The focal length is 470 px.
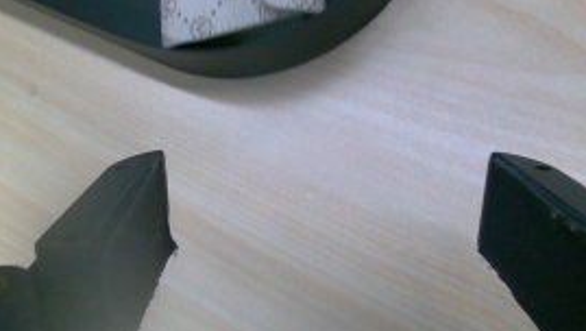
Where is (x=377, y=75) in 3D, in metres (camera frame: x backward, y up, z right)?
(-0.170, 0.033, 0.031)

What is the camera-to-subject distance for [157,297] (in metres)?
0.179

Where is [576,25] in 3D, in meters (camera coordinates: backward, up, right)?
(-0.156, 0.046, 0.093)

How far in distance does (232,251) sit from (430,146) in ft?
0.262

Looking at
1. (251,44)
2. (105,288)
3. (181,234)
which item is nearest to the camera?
(105,288)

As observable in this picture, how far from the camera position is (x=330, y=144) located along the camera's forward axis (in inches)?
6.74

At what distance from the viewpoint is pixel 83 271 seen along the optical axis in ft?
0.221

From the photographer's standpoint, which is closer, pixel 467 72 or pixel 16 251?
pixel 467 72

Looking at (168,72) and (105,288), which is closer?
(105,288)

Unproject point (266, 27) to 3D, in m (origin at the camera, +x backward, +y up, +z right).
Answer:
(-0.176, 0.052, -0.010)

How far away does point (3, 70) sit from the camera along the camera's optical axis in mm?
215

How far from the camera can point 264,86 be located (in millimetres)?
181

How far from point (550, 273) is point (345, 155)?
9.5cm

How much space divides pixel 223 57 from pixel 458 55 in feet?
0.269

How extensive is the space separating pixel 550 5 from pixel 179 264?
0.160 meters

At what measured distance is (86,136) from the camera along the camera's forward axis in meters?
0.198

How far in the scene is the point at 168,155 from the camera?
0.187 m

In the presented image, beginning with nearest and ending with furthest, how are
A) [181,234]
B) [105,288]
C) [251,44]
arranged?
[105,288]
[251,44]
[181,234]

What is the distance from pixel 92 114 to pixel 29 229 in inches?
2.20

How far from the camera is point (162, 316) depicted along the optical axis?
0.177 metres

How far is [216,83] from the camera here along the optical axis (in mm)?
186

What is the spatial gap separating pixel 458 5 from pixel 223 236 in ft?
0.390
